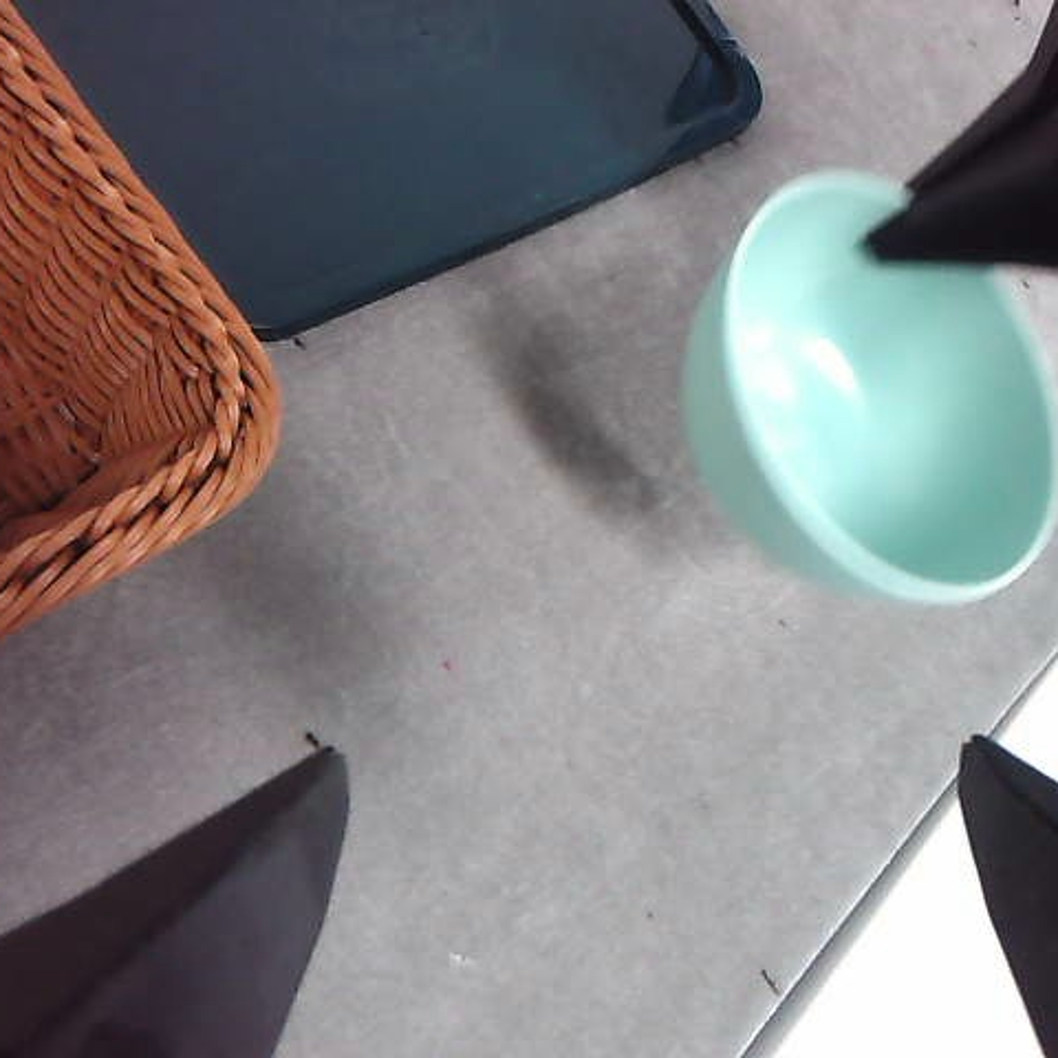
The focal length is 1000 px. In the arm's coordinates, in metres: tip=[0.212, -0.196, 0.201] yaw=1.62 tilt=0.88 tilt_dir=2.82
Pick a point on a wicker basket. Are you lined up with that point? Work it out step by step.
Wicker basket: pixel (109, 395)
Where the gripper would land if lowered vertically: (398, 903)
Error right in the picture ≈ -0.092 m
Error up in the picture ≈ 0.116 m
Picture right, in the arm's axes = (cos(yaw), sin(yaw)) = (cos(1.62), sin(1.62)) = (-0.049, 0.999)
Picture up, in the arm's axes = (-sin(yaw), cos(yaw)) = (-0.999, -0.049)
Move = error right · picture right + error up · picture up = -0.092 · (-0.049, 0.999) + 0.116 · (-0.999, -0.049) = (-0.111, -0.098) m
New position = tip + move = (0.212, -0.196) + (-0.111, -0.098) = (0.101, -0.294) m
Length of the move = √((-0.111)² + (-0.098)²) = 0.148 m
Lined up (within 0.02 m)? 0.148 ≥ 0.02, so no
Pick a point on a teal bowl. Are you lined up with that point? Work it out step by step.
Teal bowl: pixel (873, 419)
Where the gripper would land if lowered vertically: (398, 903)
Error right in the picture ≈ 0.137 m
Error up in the picture ≈ 0.157 m
Picture right, in the arm's axes = (cos(yaw), sin(yaw)) = (cos(1.62), sin(1.62)) = (-0.049, 0.999)
Picture up, in the arm's axes = (-sin(yaw), cos(yaw)) = (-0.999, -0.049)
Move = error right · picture right + error up · picture up = 0.137 · (-0.049, 0.999) + 0.157 · (-0.999, -0.049) = (-0.164, 0.129) m
New position = tip + move = (0.212, -0.196) + (-0.164, 0.129) = (0.048, -0.067) m
Length of the move = √((-0.164)² + 0.129²) = 0.209 m
Lined up (within 0.02 m)? 0.209 ≥ 0.02, so no
